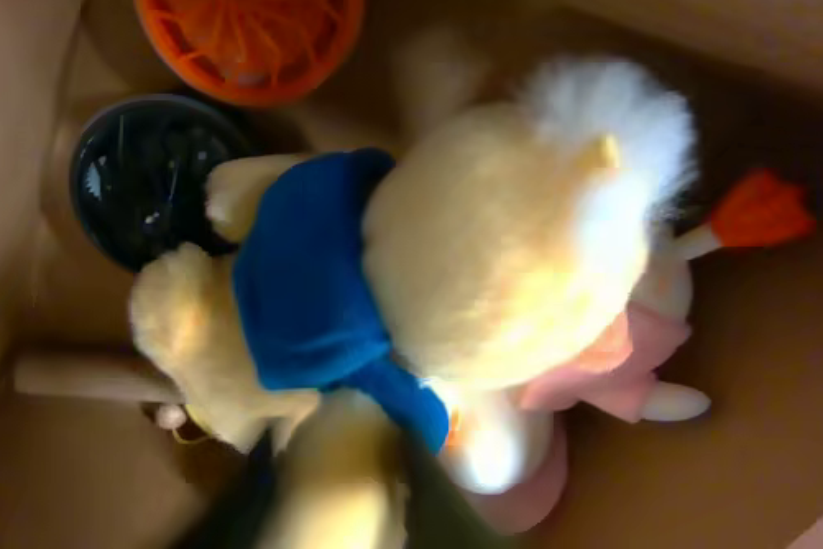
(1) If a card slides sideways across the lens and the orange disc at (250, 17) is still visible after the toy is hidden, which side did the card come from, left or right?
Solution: right
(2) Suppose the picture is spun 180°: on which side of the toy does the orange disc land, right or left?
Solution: right
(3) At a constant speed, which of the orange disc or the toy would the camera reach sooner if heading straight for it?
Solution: the toy
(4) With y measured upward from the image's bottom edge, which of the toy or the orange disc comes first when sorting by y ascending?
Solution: the toy
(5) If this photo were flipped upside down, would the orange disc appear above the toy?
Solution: no
